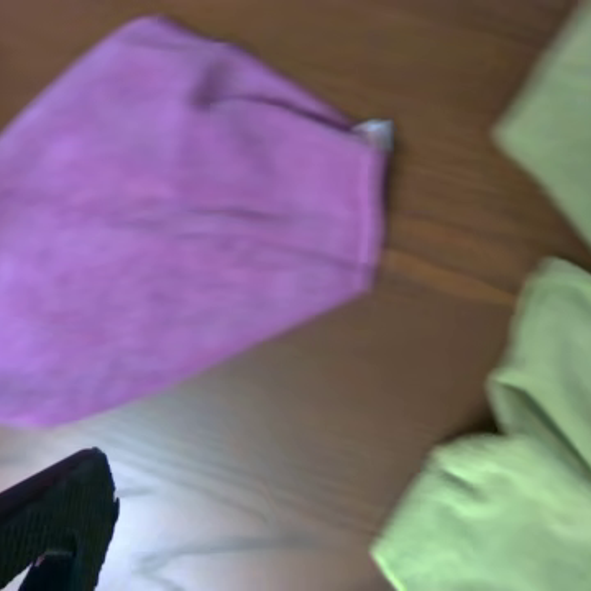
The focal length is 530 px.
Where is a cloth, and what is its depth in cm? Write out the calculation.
Location: (138, 296)
Opposite edges: (42, 93), (177, 379)
Span in the image = sqrt((177 - 42)^2 + (379 - 93)^2) = 316 px
Real span: about 21.2 cm
Distance from the camera = focal length * real span / span in the image = 530 * 21.2 / 316 = 35.6 cm
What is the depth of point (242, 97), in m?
0.36
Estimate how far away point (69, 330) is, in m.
0.35
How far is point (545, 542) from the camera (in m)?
0.34
